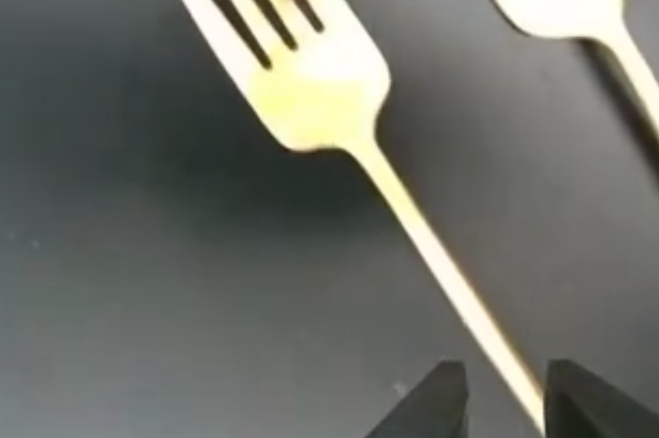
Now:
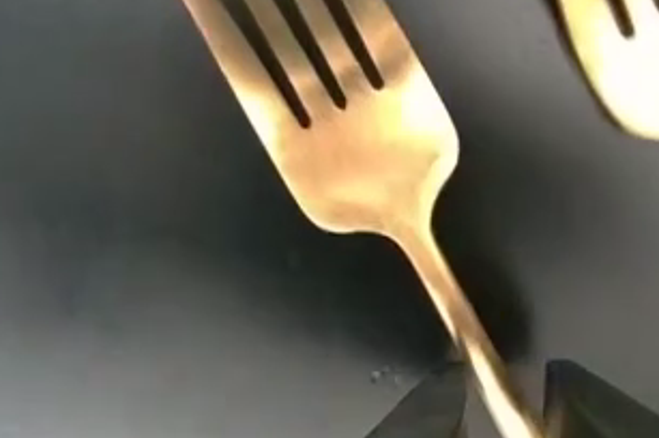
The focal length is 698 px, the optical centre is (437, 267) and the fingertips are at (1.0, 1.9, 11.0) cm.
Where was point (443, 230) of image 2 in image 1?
[386, 142]
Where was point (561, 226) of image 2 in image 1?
[479, 122]
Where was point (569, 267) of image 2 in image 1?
[491, 158]
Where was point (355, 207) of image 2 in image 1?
[315, 129]
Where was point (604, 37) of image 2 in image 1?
out of view
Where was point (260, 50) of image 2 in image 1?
[227, 11]
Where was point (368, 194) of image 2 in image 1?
[323, 117]
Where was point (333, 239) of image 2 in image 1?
[300, 157]
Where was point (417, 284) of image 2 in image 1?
[372, 187]
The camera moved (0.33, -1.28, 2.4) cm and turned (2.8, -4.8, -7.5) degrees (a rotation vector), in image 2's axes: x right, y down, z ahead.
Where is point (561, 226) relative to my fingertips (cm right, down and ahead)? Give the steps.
Same point in image 1: (479, 122)
Lens distortion: small
Without the rotation = (479, 122) rotated by (-2.8, 4.8, 7.5) degrees = (554, 166)
Disparity in y = 166 - 226 = -60 px
Pixels from centre = 166 - 267 = -101 px
Depth = (focal length × move down - pixels from centre × move ahead) / disparity = (698 × (-1.28) - (-101) × 2.4) / (-60) = (-893.44 - (-242.4)) / (-60) = -651.04 / (-60) = 10.9 cm
Right of the camera = (x - centre x) × depth / focal length = (561 - 437) × 10.9 / 698 = 1.9 cm
Down from the camera = (y - centre y) × depth / focal length = (226 - 267) × 10.9 / 698 = -0.6 cm
From the fingertips = (right, down, depth) - fingertips = (1.9, -0.6, 10.9) - (1.0, 1.9, 11.0) = (0.9, -2.5, -0.1) cm
If I closed now, would that point be between the fingertips? no
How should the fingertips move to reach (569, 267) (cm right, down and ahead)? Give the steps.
Same point in image 1: (491, 158)
Lens distortion: small
Without the rotation = (491, 158) rotated by (-2.8, 4.8, 7.5) degrees = (561, 203)
Disparity in y = 203 - 267 = -64 px
Pixels from centre = 203 - 267 = -64 px
Depth = (focal length × move down - pixels from centre × move ahead) / disparity = (698 × (-1.28) - (-64) × 2.4) / (-64) = (-893.44 - (-153.6)) / (-64) = -739.84 / (-64) = 11.6 cm
Right of the camera = (x - centre x) × depth / focal length = (569 - 437) × 11.6 / 698 = 2.2 cm
Down from the camera = (y - centre y) × depth / focal length = (267 - 267) × 11.6 / 698 = 0.0 cm
From the fingertips = (right, down, depth) - fingertips = (2.2, 0.0, 11.6) - (1.0, 1.9, 11.0) = (1.2, -1.9, 0.6) cm
If I closed now, would that point be between the fingertips? maybe
